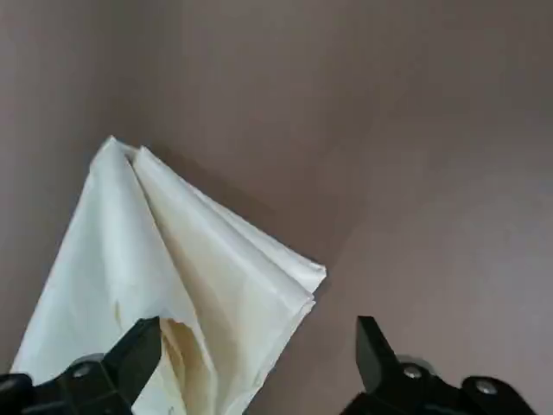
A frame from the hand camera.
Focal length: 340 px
Measured against the claw, the fabric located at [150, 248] lies left.
To be level with the fabric, the gripper must still advance 4 cm.
